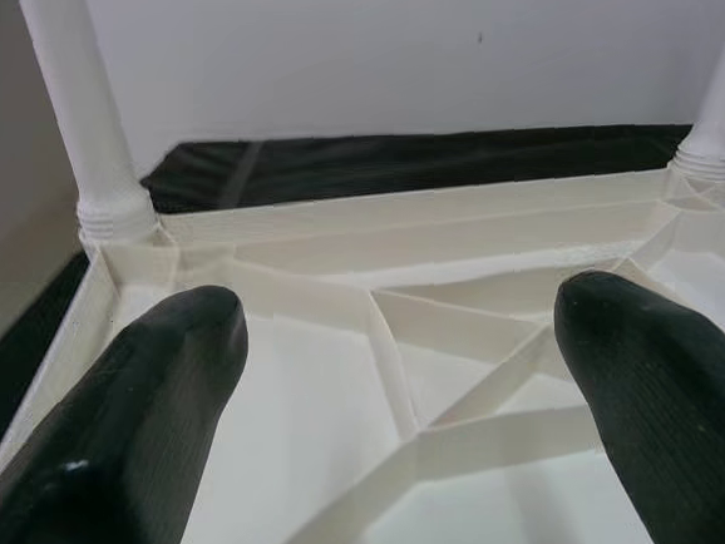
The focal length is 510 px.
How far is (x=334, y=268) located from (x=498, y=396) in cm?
13.6

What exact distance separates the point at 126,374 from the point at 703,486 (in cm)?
7.3

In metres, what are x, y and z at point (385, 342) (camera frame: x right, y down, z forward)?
(0.012, 0.036, 0.264)

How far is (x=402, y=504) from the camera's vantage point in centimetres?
20.9

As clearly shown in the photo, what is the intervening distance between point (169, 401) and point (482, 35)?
585 mm

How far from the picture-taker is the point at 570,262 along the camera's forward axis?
0.315 m

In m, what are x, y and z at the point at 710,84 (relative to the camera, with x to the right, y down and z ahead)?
(0.250, -0.135, 0.365)

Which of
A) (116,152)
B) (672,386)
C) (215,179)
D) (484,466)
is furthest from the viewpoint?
(215,179)

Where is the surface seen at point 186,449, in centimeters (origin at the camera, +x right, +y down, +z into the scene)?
(-2.5, 2.5, 7.3)

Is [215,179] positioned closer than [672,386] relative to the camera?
No

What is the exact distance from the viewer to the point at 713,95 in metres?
0.363

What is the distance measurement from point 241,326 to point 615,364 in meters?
0.066

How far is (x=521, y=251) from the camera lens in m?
0.342

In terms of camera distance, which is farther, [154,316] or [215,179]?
[215,179]

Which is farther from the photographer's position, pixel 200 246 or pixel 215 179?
pixel 215 179

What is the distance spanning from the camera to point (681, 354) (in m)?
0.067

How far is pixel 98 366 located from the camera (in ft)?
0.224

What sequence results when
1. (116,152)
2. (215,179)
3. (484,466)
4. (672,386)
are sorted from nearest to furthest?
(672,386), (484,466), (116,152), (215,179)

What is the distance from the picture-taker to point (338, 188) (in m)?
0.431

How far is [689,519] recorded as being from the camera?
0.221ft

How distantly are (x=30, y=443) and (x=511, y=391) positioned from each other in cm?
21.4

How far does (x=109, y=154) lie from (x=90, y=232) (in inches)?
1.94

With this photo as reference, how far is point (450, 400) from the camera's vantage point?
0.751 ft
